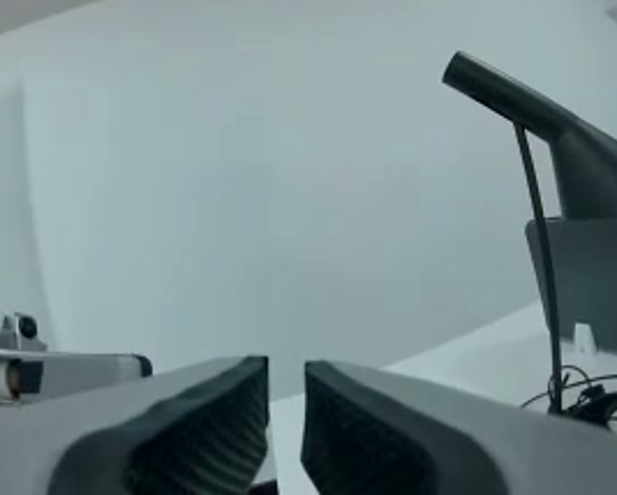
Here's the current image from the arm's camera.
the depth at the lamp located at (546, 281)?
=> About 1.2 feet
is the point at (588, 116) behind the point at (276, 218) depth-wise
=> Yes
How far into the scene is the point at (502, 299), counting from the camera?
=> About 5.3 feet
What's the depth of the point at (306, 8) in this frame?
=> About 4.9 feet
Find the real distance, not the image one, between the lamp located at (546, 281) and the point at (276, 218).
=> About 3.8 feet
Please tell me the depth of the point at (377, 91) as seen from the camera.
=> About 5.0 feet
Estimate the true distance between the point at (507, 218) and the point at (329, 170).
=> About 3.1 feet
